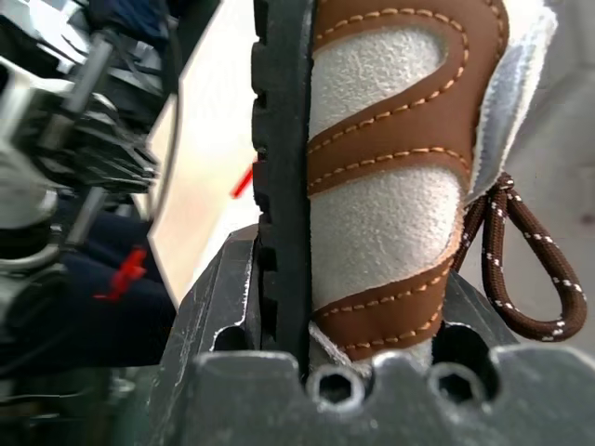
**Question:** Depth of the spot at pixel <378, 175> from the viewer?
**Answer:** Estimated at 5.5 centimetres.

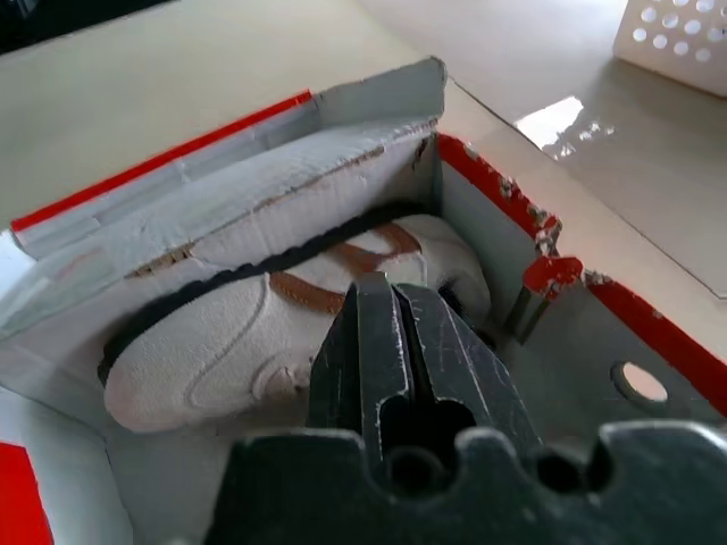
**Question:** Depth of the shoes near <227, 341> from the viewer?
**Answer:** Estimated at 13.7 centimetres.

